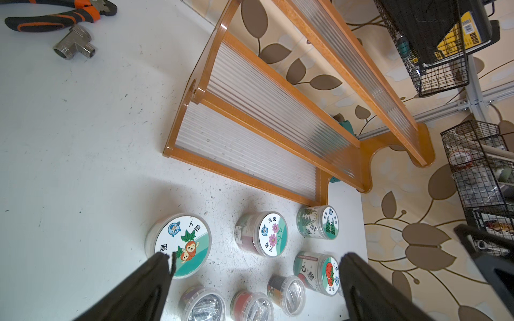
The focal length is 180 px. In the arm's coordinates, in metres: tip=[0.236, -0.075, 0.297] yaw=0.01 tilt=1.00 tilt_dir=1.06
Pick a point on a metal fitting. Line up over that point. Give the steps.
Metal fitting: at (74, 42)
Where the gripper would land: (166, 243)
Offset right in the image ≈ -0.169 m
Offset up in the image ≈ 0.283 m
Image right, in the arm's axes = (cos(yaw), sin(yaw)) = (cos(0.01), sin(0.01)) = (1.000, 0.010)
Image up, in the arm's axes = (-sin(yaw), cos(yaw)) = (-0.010, 1.000)
Move = offset right × image right + offset up × image up = -0.169 × (1.000, 0.010) + 0.283 × (-0.010, 1.000) = (-0.172, 0.281) m
Target = tip + move = (0.236, -0.075) + (-0.172, 0.281) = (0.064, 0.206) m
Distance to move = √((-0.172)² + 0.281²) = 0.329 m
Lined up before the move (within 0.02 m)? 0.329 ≥ 0.02, so no
